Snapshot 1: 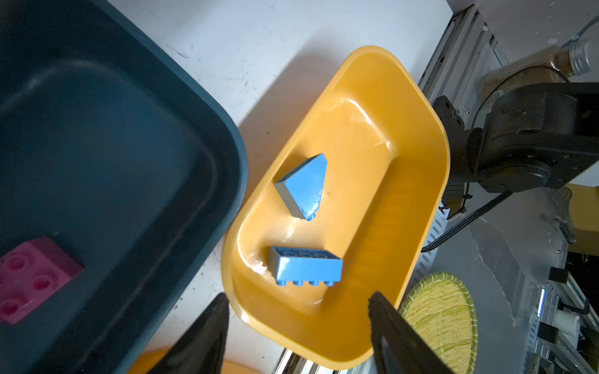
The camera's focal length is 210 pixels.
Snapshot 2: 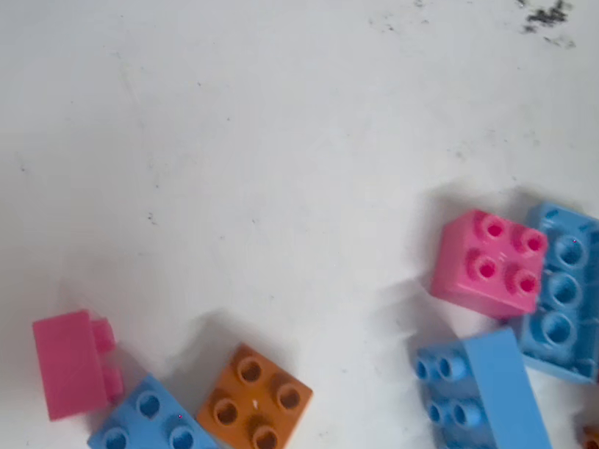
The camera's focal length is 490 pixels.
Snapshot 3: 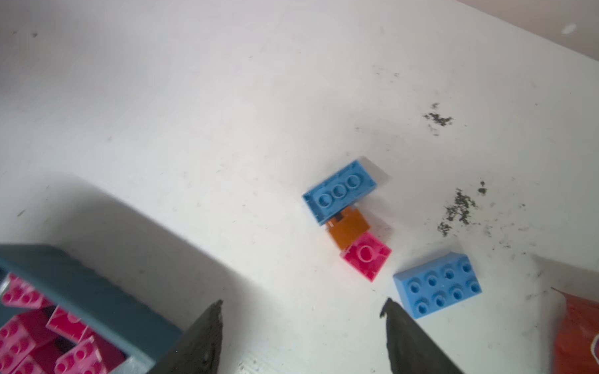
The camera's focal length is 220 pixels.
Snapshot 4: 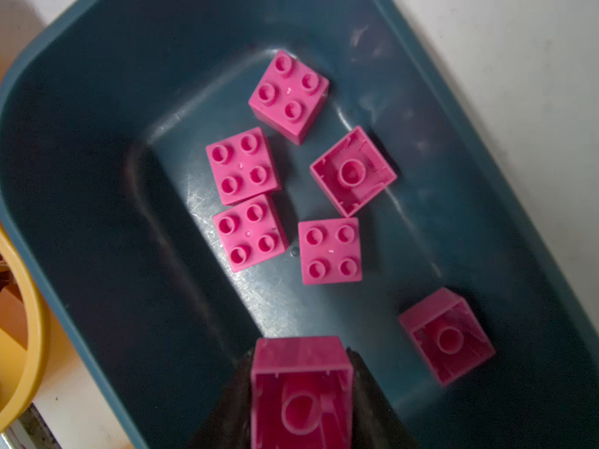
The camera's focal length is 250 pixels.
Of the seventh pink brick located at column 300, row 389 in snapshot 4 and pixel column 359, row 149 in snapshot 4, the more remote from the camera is pixel column 359, row 149 in snapshot 4.
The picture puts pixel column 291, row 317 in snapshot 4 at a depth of 158 millimeters.
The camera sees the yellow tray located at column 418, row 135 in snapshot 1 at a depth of 246 millimeters.
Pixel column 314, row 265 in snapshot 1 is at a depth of 193 millimeters.
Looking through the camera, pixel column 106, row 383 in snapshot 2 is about 151 millimeters away.
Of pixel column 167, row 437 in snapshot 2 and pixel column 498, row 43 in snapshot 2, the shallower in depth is pixel column 167, row 437 in snapshot 2.
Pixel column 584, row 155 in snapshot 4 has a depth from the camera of 143 millimeters.
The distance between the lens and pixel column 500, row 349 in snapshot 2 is 189 millimeters.
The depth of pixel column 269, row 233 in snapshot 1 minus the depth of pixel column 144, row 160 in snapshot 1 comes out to 42 millimeters.
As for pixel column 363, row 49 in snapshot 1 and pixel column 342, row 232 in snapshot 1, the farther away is pixel column 342, row 232 in snapshot 1.
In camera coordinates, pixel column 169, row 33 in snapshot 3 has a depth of 258 millimeters.
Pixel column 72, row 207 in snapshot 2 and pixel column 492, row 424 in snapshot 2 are 173 millimeters apart.
